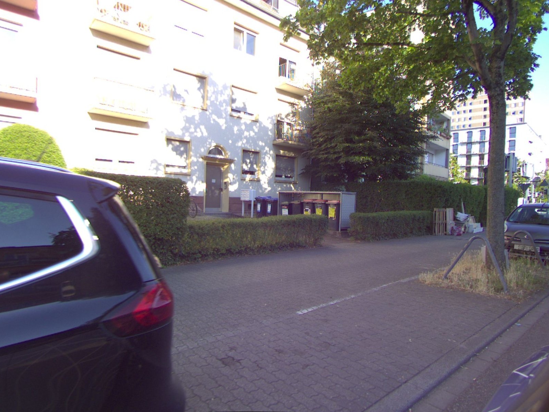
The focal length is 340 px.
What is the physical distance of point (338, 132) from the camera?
663 inches

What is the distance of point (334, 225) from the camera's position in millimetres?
12297

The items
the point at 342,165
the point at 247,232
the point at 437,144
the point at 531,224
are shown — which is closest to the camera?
the point at 247,232

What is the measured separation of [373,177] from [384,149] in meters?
3.53

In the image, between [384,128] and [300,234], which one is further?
[384,128]

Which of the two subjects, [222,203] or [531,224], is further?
[222,203]

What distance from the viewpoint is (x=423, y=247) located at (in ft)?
35.0

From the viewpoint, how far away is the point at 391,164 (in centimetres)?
1648

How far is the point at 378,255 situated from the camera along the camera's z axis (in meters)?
8.78

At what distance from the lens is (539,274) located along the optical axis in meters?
7.12

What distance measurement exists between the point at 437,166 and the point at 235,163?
22.2 metres

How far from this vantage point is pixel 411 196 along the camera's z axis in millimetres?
16588

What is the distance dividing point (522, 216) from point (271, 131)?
11.5 meters

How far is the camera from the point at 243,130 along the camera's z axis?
17094mm

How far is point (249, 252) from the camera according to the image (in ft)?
27.1

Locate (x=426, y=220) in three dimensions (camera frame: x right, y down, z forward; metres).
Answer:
(6.24, 0.58, 14.56)

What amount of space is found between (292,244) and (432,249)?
418cm

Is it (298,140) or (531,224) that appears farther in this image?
(298,140)

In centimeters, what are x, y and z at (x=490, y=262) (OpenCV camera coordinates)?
(446, 113, 741)

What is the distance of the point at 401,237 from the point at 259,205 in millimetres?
5978

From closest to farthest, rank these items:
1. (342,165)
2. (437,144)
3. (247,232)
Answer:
(247,232)
(342,165)
(437,144)

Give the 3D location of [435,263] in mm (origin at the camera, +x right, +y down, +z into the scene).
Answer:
(3631, 1261, 8026)

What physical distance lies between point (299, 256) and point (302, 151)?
12.7 m
